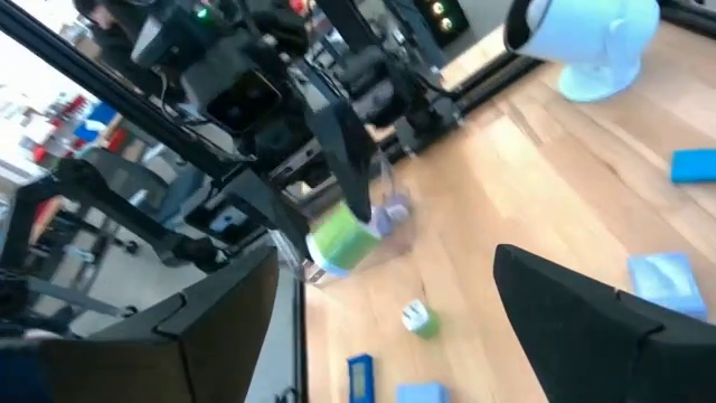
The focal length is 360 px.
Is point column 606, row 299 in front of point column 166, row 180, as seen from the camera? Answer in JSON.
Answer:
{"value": true}
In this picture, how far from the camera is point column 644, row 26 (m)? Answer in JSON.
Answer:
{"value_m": 0.437}
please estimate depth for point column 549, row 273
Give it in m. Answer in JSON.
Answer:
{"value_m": 0.083}
